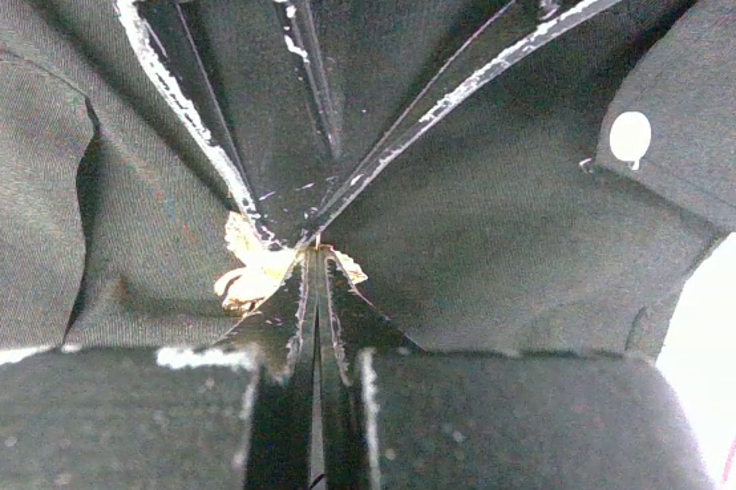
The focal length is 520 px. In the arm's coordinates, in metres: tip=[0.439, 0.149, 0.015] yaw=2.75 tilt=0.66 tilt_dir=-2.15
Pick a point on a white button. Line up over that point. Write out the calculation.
White button: at (630, 136)
Going straight down, the gripper lands at: (315, 262)
Error right in the image: about 0.072 m
Error up in the image: about 0.037 m
Image right, in the arm's axes = (cos(yaw), sin(yaw)) = (cos(2.75), sin(2.75)) = (-0.924, 0.382)
Image up, in the arm's axes = (-sin(yaw), cos(yaw)) = (-0.382, -0.924)
Move = error right * image right + error up * image up = 0.072 * (-0.924, 0.382) + 0.037 * (-0.382, -0.924) = (-0.081, -0.007) m
Target = tip + move = (0.439, 0.149) + (-0.081, -0.007) = (0.358, 0.142) m
Distance to move = sqrt((-0.081)^2 + (-0.007)^2) = 0.081 m
Lined up already (within 0.02 m)? 0.081 >= 0.02, so no
